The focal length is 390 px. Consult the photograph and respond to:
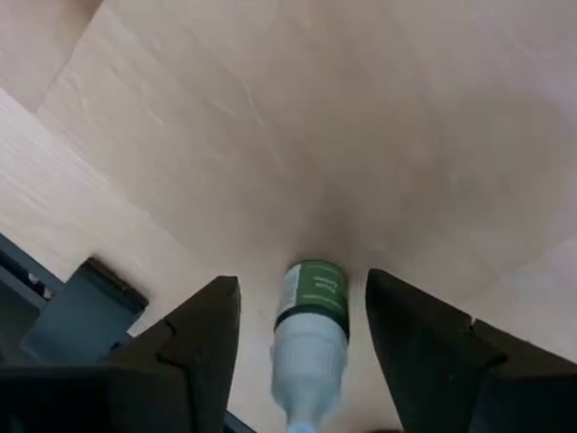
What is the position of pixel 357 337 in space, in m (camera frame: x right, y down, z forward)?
(0.022, 0.039, 0.127)

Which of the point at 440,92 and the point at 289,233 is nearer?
the point at 440,92

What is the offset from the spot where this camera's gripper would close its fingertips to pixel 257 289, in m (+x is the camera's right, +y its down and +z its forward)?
(-0.014, 0.004, 0.012)

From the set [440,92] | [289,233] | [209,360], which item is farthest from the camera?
[289,233]

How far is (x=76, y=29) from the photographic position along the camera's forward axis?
93 mm

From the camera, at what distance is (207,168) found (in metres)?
0.106

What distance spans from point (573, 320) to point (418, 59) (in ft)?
0.289

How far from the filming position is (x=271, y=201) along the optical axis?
0.108 metres

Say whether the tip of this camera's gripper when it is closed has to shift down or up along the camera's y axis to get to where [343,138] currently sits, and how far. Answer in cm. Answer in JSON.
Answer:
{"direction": "up", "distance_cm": 3.8}

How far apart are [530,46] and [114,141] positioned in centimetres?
10.3

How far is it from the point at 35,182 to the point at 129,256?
0.035 m

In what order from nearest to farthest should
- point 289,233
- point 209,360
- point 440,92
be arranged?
point 209,360
point 440,92
point 289,233

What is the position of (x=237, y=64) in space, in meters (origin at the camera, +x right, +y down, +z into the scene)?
(-0.012, -0.037, 0.093)

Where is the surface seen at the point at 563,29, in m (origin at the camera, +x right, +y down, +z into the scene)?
(0.058, -0.039, 0.085)

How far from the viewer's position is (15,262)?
12.7 centimetres

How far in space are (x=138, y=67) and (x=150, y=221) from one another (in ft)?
0.143

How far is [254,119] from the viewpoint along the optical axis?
0.099 meters

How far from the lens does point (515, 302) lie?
0.115 meters

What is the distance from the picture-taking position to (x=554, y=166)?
3.83 inches

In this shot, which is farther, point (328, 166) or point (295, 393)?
point (328, 166)

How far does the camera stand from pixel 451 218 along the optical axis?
106 mm

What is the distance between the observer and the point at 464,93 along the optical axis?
0.302 ft

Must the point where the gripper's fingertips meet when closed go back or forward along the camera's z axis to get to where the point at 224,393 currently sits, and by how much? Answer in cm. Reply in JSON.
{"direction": "back", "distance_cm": 2.6}

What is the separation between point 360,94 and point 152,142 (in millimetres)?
56

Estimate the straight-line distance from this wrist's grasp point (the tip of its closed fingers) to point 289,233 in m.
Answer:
0.015

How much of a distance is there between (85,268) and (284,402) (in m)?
0.078
